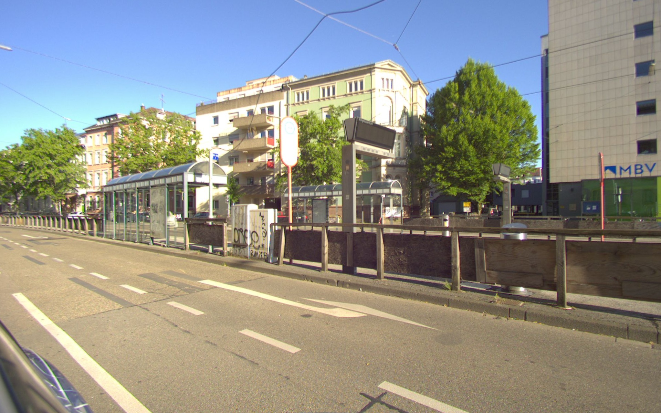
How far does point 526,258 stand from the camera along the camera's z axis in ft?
16.1

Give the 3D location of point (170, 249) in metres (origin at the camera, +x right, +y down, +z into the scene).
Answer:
(-5.48, 1.51, 12.20)

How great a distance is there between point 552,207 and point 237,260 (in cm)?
4878

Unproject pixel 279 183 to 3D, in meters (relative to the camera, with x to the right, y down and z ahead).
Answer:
(-4.54, -2.05, 33.75)

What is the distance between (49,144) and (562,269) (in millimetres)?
67798

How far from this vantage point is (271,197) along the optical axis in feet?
136

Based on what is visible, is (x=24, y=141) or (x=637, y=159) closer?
(x=637, y=159)

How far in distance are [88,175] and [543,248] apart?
71788 millimetres

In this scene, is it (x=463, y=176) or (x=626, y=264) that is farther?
(x=463, y=176)

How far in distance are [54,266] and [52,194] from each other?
58.6 m

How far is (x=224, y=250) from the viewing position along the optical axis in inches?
466

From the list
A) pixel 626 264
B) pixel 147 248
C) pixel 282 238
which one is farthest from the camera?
pixel 147 248

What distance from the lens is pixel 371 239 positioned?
6659 mm

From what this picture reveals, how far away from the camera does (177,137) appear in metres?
48.3

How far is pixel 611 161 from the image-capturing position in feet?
101

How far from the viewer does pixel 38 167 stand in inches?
2022

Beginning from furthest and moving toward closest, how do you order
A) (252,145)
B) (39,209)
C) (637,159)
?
1. (39,209)
2. (252,145)
3. (637,159)

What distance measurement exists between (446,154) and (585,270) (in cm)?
2582

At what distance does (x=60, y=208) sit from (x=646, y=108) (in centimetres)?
8808

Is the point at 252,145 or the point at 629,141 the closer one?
the point at 629,141

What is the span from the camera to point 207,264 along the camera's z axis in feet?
30.5

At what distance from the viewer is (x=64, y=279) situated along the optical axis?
7.53 meters

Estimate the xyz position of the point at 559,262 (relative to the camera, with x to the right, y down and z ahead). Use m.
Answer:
(3.16, 0.75, 4.64)
